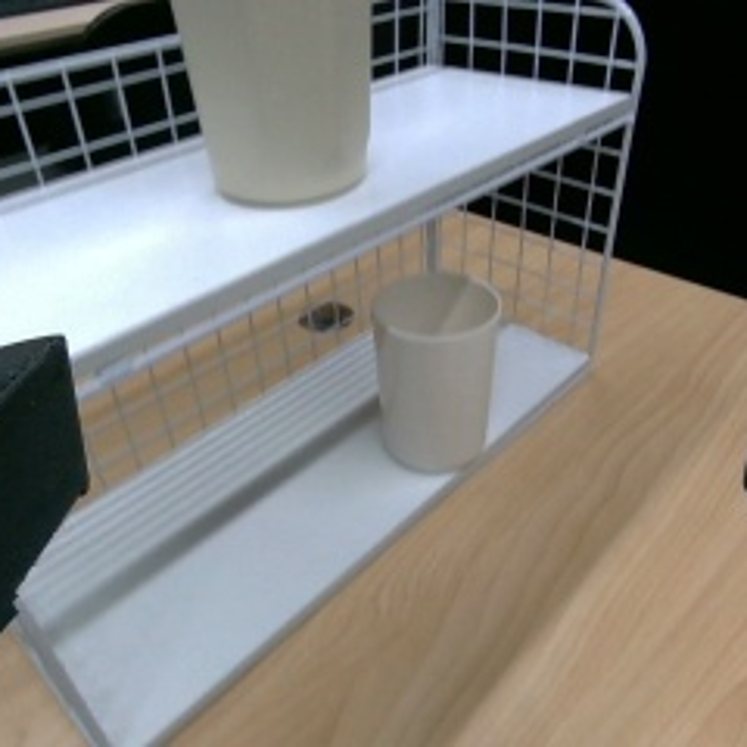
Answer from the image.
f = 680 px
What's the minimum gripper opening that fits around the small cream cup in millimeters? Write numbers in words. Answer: Sixty-four millimetres.
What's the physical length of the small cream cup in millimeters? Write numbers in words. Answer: One hundred sixteen millimetres.
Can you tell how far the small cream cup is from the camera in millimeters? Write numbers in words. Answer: Three hundred sixty millimetres.
